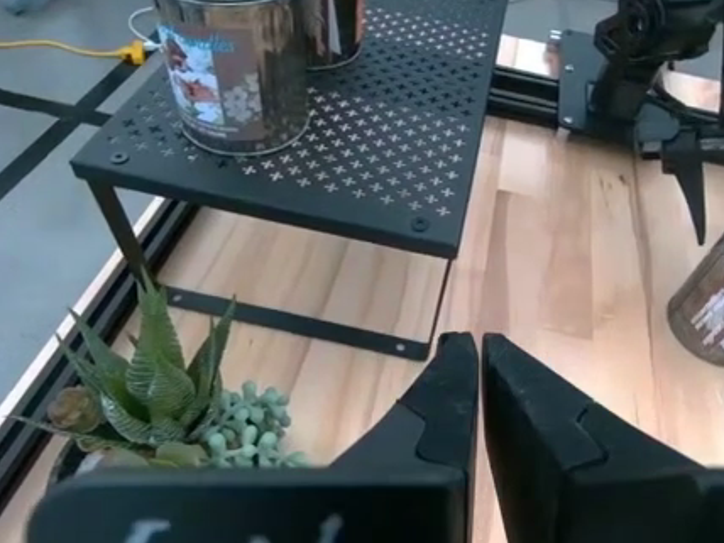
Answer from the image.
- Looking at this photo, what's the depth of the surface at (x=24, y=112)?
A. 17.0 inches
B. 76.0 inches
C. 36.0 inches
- B. 76.0 inches
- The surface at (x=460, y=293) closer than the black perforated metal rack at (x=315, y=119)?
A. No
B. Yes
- A. No
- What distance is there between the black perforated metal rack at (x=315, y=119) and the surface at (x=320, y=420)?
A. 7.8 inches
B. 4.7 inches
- A. 7.8 inches
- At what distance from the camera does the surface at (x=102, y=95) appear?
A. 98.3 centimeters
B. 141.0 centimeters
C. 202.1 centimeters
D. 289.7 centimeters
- C. 202.1 centimeters
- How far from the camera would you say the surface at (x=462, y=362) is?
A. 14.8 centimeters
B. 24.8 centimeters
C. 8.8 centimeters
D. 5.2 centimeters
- C. 8.8 centimeters
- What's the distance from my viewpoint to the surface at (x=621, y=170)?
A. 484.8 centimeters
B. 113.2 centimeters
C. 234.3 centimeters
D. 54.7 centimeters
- D. 54.7 centimeters
